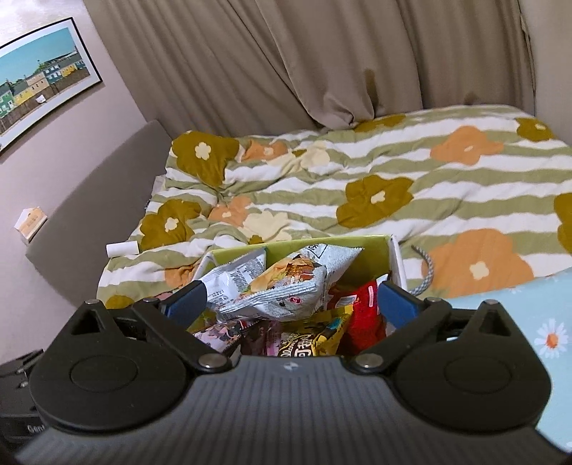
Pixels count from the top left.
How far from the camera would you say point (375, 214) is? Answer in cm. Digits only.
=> 72.6
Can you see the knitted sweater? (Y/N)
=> N
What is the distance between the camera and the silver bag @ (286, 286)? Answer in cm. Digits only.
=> 22.2
